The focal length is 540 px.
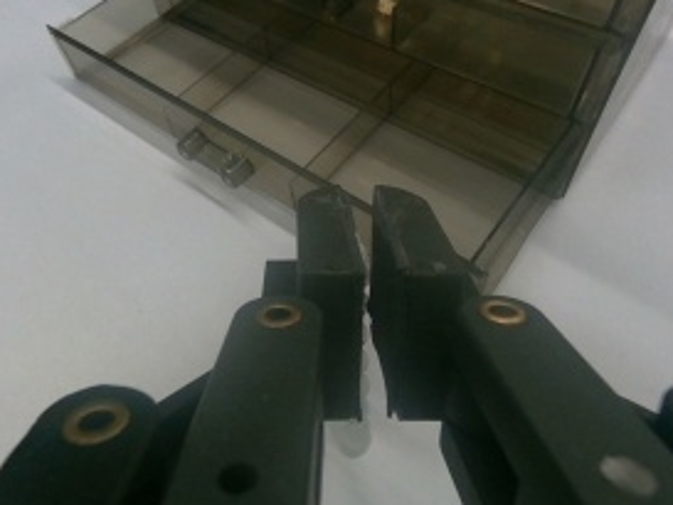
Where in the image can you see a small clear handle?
(213, 156)

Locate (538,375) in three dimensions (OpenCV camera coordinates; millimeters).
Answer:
(23, 14, 62)

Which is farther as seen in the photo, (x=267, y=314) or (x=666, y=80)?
(x=666, y=80)

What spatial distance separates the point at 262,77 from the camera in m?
0.26

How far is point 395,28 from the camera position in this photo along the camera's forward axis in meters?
0.20

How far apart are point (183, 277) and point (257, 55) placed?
129 mm

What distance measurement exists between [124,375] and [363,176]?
119 mm

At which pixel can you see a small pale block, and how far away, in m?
[385, 6], 0.196 m

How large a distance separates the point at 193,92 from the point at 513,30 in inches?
5.86

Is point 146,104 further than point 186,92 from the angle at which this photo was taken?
No

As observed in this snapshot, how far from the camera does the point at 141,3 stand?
10.63 inches

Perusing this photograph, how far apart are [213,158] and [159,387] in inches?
3.58

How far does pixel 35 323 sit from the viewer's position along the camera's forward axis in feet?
0.62

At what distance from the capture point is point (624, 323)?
184mm

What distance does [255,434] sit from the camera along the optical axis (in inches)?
2.12

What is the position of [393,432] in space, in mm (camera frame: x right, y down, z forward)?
(17, 55, 166)

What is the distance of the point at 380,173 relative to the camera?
0.22m

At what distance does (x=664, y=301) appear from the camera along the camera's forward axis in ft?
0.62

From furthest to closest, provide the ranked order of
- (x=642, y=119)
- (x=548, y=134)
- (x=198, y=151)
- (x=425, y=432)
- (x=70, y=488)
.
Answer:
(x=642, y=119) → (x=198, y=151) → (x=548, y=134) → (x=425, y=432) → (x=70, y=488)
